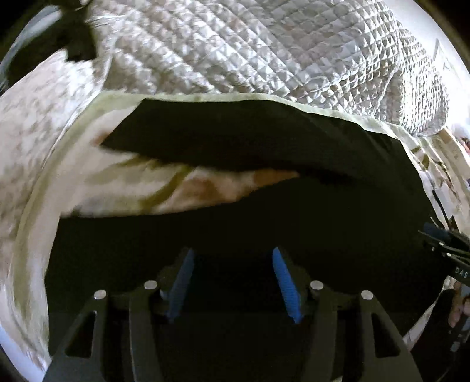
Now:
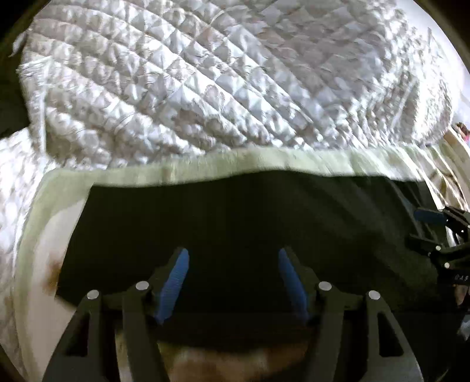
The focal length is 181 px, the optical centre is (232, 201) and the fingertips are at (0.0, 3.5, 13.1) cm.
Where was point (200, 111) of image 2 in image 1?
[225, 67]
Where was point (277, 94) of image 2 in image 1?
[278, 64]
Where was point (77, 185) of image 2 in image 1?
[130, 99]
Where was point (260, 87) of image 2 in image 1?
[266, 58]
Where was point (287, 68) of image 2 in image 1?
[286, 48]
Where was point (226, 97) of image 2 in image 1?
[243, 61]
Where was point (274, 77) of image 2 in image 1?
[276, 53]
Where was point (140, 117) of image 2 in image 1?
[185, 65]
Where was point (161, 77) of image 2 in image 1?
[203, 43]
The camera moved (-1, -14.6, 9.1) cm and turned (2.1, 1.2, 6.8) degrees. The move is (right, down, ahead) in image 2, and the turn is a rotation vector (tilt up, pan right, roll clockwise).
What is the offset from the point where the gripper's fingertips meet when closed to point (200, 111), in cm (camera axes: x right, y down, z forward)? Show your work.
Match in image 1: (225, 67)
Lens distortion: too large to triangulate
Depth by eye ≈ 22.9 cm
Right of the camera ≈ -4.5 cm
Down from the camera ≈ -12.7 cm
Offset = (right, down, depth) - fingertips = (-4.5, -12.7, 22.9) - (0.0, 3.5, 13.1) = (-4.5, -16.2, 9.8) cm
Between the fingers? no
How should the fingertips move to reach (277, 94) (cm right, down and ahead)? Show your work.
Match in image 1: (278, 64)
Lens distortion: too large to triangulate
Depth by eye ≈ 23.8 cm
Right of the camera ≈ 7.1 cm
Down from the camera ≈ -16.6 cm
Offset = (right, down, depth) - fingertips = (7.1, -16.6, 23.8) - (0.0, 3.5, 13.1) = (7.1, -20.1, 10.7) cm
Between the fingers? no
